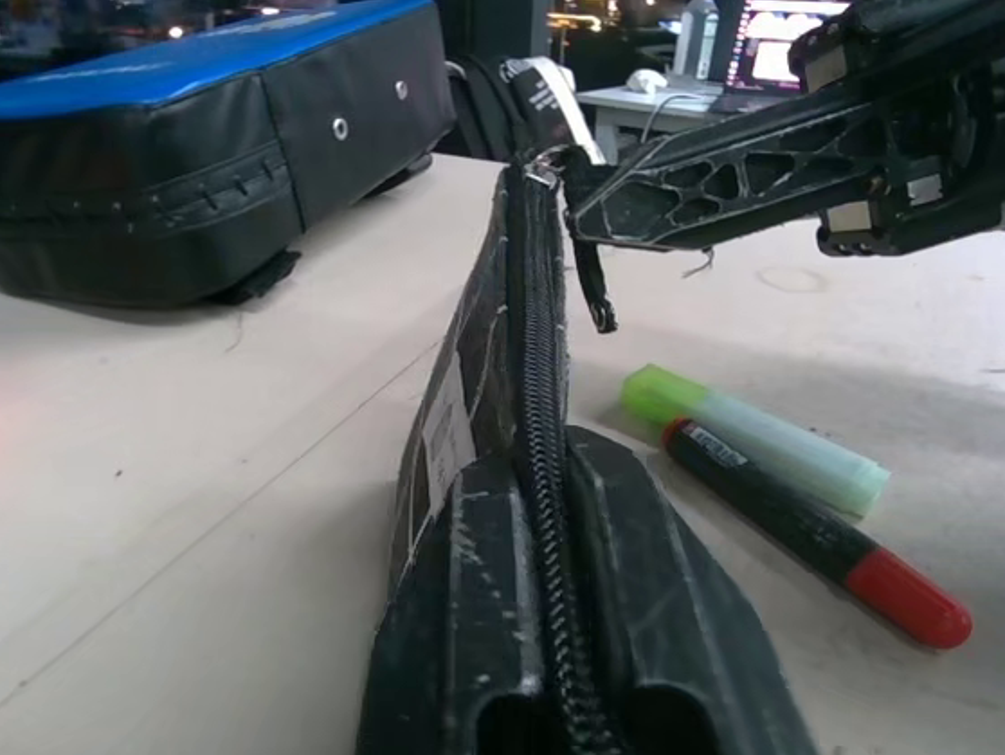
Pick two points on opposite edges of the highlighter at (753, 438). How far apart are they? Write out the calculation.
Real span ≈ 11.1 cm
Opposite edges: (630, 376), (876, 500)
Span in pixels = sqrt((876 - 630)^2 + (500 - 376)^2) = 275 px
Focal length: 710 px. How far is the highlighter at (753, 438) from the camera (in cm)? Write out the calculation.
Depth = focal length * real span / span in pixels = 710 * 11.1 / 275 = 28.7 cm
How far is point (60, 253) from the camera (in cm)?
38.3
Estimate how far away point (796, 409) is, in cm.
32.8
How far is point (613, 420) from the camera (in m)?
0.317
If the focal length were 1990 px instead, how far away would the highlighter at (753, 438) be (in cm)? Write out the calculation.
Depth = focal length * real span / span in pixels = 1990 * 11.1 / 275 = 80.3 cm
